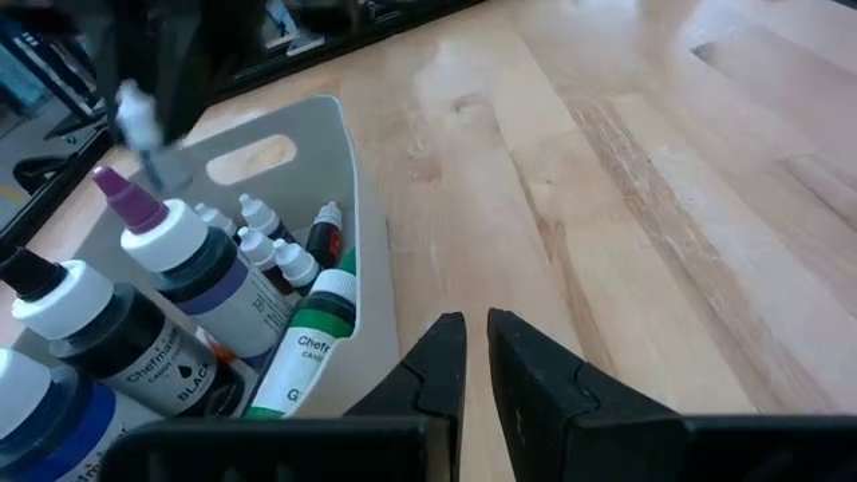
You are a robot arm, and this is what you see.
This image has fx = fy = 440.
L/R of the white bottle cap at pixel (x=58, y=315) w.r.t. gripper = left
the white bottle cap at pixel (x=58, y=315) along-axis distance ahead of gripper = 1.3 in
